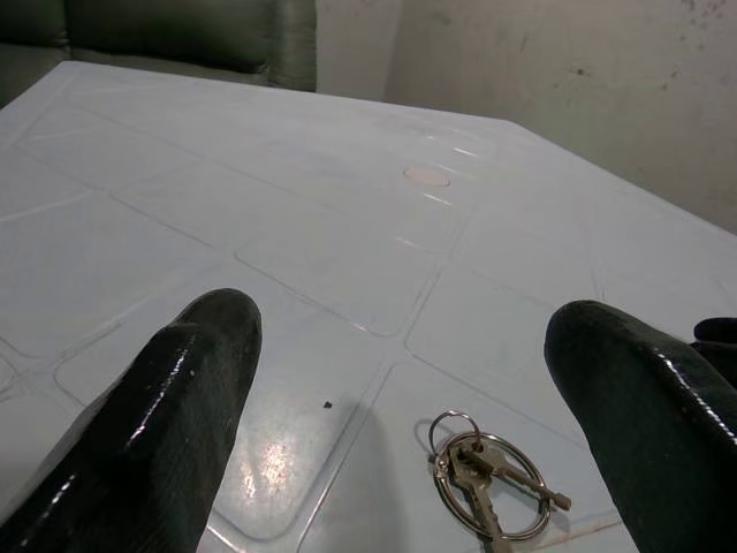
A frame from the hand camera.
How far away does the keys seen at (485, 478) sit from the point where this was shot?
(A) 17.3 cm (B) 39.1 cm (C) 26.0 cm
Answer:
(A) 17.3 cm
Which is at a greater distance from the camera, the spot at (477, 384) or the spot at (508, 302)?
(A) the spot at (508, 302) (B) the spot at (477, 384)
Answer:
(A) the spot at (508, 302)
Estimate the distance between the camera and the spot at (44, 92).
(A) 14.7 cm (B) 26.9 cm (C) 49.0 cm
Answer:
(C) 49.0 cm
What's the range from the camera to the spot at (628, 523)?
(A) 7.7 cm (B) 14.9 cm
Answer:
(A) 7.7 cm
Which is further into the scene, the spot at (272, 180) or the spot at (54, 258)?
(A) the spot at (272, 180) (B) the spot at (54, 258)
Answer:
(A) the spot at (272, 180)
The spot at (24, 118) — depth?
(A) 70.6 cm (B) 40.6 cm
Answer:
(B) 40.6 cm
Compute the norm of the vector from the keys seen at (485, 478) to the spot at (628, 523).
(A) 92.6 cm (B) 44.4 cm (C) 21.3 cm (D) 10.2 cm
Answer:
(D) 10.2 cm
